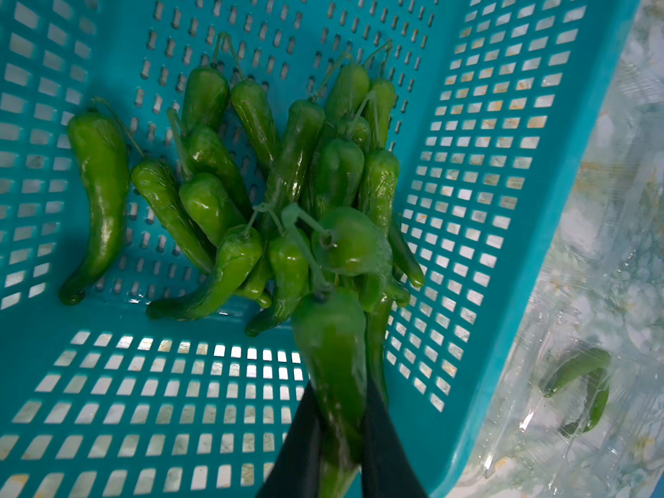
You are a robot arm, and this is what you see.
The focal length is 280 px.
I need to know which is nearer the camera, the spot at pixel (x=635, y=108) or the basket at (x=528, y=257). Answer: The basket at (x=528, y=257) is closer to the camera.
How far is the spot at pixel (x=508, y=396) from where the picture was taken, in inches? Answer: I'd estimate 14 in.
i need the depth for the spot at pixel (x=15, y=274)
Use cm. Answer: It's about 13 cm away.
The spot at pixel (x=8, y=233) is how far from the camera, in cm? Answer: Maybe 12 cm.
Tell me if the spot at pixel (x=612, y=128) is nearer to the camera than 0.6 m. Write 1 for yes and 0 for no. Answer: 1
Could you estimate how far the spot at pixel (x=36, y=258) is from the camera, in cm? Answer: The camera is 14 cm from the spot at pixel (x=36, y=258).
